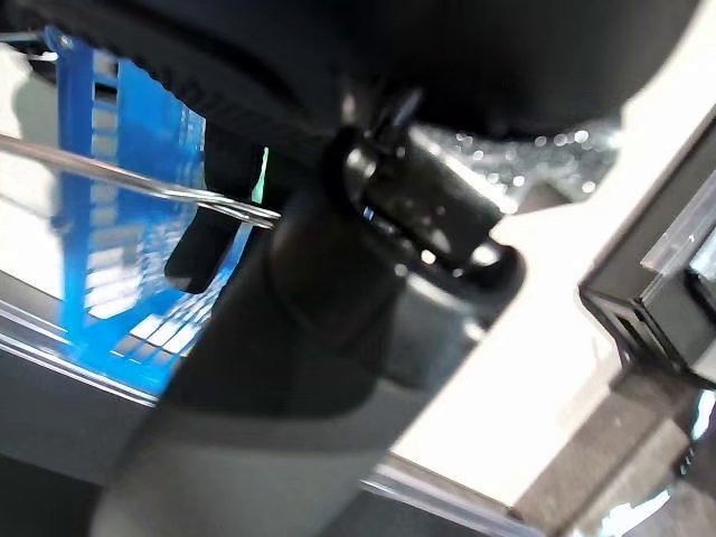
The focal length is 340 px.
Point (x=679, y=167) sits 71.7 cm from the camera.
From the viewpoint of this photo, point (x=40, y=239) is 46.3 cm away.
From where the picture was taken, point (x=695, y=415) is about 79.0 cm away.
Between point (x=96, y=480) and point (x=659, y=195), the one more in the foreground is point (x=96, y=480).
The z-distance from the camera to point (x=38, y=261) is 46.6 cm.
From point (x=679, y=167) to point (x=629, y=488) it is 76.2 cm.
